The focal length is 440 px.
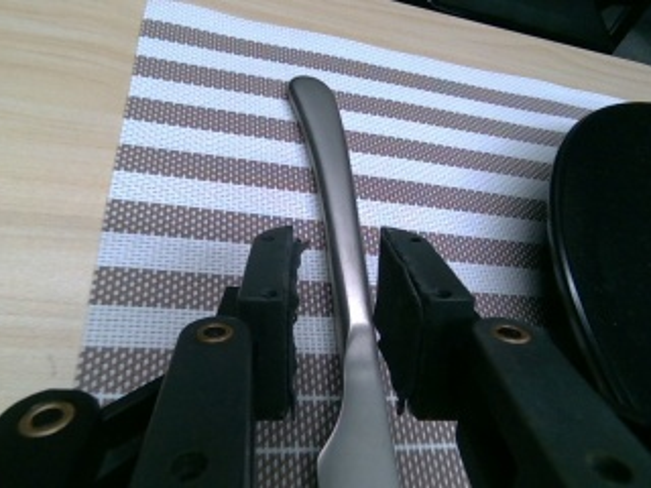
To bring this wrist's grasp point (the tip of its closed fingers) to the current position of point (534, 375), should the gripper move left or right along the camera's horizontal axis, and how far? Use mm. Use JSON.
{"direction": "right", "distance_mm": 26}

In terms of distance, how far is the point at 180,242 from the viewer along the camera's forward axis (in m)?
0.128

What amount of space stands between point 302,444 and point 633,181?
0.577 ft

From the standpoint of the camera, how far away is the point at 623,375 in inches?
5.25

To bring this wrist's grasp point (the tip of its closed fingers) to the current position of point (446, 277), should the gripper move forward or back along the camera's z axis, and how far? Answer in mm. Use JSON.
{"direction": "back", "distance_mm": 31}

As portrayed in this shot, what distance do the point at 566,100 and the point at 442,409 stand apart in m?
0.216

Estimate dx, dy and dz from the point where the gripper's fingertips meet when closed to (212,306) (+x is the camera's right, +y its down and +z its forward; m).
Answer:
(-0.035, 0.010, 0.008)

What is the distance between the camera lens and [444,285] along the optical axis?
8.0cm

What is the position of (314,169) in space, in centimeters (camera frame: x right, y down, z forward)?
(-0.4, -2.6, 15.6)

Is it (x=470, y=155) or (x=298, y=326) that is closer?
(x=298, y=326)

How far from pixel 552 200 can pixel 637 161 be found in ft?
0.264

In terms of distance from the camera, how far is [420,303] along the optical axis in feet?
0.254

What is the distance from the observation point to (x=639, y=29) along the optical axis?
1963 millimetres

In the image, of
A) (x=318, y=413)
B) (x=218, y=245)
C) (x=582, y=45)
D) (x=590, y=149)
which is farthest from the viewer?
(x=582, y=45)

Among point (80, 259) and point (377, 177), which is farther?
point (377, 177)

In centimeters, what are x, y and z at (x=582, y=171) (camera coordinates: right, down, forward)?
(9.8, -2.8, 17.3)

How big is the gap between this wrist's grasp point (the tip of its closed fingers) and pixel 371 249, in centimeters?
3.5

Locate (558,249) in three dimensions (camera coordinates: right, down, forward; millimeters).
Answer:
(69, 2, 135)

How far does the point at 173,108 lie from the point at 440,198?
0.339 feet

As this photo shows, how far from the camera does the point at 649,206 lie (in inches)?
7.46

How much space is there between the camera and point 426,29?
0.234 m

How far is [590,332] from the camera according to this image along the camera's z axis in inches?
4.78

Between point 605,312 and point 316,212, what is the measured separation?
0.334ft

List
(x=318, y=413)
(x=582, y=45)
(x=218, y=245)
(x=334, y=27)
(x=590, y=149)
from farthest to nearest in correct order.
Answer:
(x=582, y=45) > (x=334, y=27) > (x=590, y=149) > (x=218, y=245) > (x=318, y=413)

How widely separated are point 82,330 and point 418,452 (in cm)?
9.3

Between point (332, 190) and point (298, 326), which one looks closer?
point (298, 326)

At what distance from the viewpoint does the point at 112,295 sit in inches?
4.50
